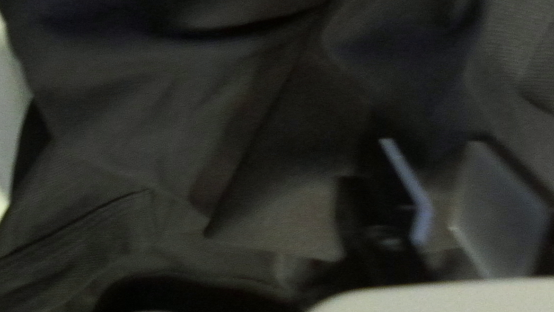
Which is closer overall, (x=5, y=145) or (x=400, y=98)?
(x=400, y=98)

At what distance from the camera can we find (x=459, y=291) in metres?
0.080

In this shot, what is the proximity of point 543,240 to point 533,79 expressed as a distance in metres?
0.086

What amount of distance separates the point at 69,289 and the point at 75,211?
3.0cm

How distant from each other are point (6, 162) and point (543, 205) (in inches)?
8.86

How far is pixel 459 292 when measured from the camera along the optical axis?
7.9cm

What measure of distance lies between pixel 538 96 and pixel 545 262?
0.297ft

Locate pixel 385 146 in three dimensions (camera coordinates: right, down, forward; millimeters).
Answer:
(29, -3, 145)

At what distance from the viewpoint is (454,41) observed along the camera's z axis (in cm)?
16.4

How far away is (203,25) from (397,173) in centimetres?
7.8

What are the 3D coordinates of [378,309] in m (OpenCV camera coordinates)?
(0.015, 0.022, 0.076)

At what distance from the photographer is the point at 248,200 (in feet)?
0.623

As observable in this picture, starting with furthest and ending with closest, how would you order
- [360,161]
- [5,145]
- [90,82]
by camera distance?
1. [5,145]
2. [90,82]
3. [360,161]

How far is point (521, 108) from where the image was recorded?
19.3 centimetres

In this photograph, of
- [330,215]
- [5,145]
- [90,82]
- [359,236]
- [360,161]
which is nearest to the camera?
[359,236]

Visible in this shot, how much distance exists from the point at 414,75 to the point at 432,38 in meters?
0.012

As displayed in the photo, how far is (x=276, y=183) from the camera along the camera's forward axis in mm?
185

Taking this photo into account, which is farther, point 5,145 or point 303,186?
point 5,145

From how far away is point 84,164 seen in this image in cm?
18.5

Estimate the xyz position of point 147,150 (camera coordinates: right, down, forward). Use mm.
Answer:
(-49, -2, 189)

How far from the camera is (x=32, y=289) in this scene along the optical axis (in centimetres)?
17.9

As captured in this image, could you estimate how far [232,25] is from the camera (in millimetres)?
167

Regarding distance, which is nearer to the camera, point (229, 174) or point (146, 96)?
point (146, 96)
